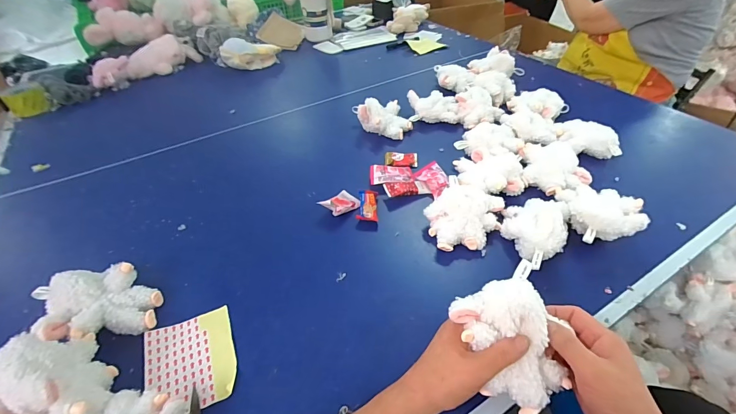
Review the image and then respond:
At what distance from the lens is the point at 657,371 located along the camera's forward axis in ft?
2.172

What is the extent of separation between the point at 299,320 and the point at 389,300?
0.122 m

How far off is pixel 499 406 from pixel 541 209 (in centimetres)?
27.7

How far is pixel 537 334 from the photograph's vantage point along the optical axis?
337 mm

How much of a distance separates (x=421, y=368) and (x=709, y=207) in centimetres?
57.6

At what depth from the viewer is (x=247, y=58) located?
103.6cm

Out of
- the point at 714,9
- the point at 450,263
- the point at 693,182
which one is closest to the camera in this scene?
the point at 450,263

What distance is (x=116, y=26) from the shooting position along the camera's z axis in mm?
1109

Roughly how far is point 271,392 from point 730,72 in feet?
5.971

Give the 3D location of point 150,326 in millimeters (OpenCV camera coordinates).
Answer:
(-281, 155, 450)

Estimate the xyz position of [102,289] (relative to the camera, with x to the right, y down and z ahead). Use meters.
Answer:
(-0.349, 0.109, 0.460)

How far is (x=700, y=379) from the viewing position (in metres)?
0.653

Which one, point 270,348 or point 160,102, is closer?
point 270,348

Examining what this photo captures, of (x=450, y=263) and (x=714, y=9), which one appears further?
(x=714, y=9)

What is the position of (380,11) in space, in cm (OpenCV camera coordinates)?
(4.8, -74.1, 132.6)

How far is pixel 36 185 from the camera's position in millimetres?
643

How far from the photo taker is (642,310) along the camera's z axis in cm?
78.6

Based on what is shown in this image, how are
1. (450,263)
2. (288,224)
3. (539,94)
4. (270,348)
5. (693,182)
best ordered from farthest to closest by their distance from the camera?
(539,94) → (693,182) → (288,224) → (450,263) → (270,348)

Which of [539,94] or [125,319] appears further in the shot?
[539,94]

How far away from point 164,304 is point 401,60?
3.075 feet

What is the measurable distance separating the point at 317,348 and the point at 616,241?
454mm

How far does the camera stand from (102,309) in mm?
445

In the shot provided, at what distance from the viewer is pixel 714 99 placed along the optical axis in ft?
4.282
